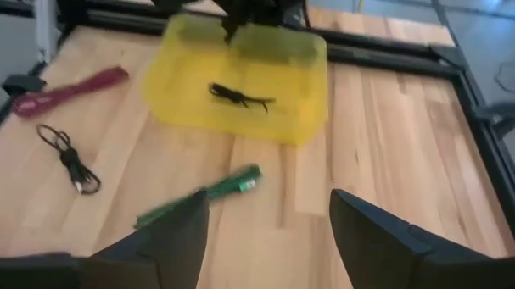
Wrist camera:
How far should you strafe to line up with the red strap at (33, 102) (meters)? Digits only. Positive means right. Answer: -0.324
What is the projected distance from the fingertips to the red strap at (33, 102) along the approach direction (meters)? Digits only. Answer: 0.306
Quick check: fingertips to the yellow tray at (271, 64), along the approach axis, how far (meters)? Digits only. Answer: 0.424
